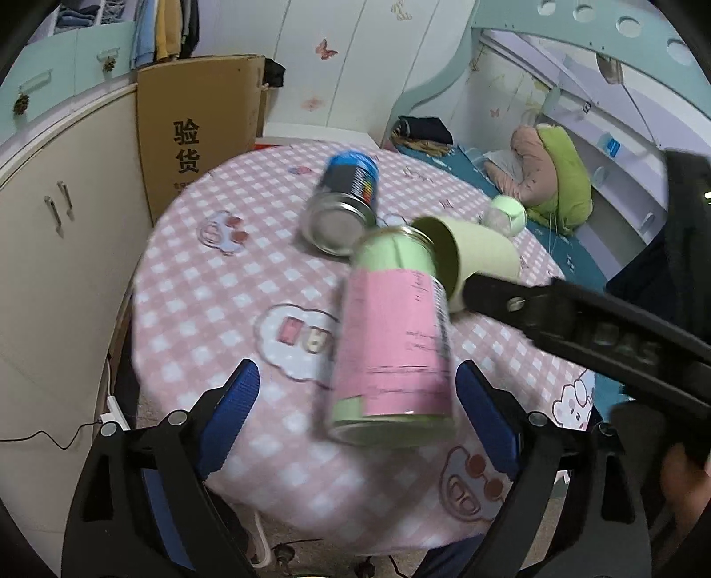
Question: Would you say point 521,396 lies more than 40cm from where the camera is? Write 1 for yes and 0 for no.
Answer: 0

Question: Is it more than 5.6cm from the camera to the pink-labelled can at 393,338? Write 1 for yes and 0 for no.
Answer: 1

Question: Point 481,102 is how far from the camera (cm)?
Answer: 142.3cm.

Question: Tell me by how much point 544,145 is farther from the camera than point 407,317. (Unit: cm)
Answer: I'd say 99.8cm.

